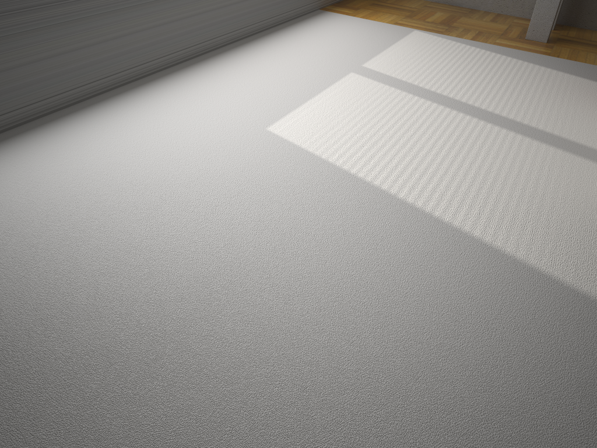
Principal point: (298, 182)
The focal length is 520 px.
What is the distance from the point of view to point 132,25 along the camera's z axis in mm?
3271

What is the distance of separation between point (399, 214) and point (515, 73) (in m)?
2.43

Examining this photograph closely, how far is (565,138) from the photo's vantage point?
3134 mm

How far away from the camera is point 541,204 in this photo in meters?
2.47

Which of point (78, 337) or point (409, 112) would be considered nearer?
point (78, 337)

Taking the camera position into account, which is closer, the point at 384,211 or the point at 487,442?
the point at 487,442

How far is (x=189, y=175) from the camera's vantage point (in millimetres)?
2476

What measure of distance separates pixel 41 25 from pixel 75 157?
0.77m

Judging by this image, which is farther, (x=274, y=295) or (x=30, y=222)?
(x=30, y=222)

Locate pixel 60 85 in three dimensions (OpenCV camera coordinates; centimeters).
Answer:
(-136, -55, 294)

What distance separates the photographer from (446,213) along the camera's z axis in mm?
2350

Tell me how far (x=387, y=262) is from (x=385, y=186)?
0.57 metres

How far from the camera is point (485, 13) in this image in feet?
19.3

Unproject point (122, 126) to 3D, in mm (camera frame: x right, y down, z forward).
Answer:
(-983, -314, 2871)

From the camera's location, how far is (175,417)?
141 cm

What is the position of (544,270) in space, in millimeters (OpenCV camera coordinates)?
(981, 351, 2052)

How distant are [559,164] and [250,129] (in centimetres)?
173

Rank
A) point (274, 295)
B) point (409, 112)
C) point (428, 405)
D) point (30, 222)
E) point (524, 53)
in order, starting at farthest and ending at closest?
point (524, 53) → point (409, 112) → point (30, 222) → point (274, 295) → point (428, 405)

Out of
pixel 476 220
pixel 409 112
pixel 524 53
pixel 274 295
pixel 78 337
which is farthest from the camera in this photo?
pixel 524 53

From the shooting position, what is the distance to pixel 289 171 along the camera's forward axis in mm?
2573

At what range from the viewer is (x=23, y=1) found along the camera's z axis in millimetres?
2589

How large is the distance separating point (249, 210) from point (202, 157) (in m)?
0.53

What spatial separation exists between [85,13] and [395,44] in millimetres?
2665
